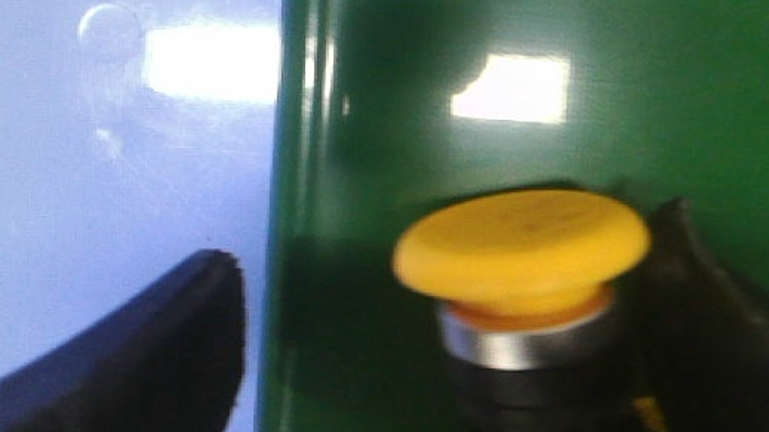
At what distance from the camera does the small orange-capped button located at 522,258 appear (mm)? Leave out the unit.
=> 107
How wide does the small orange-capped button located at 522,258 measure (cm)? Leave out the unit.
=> 4.0
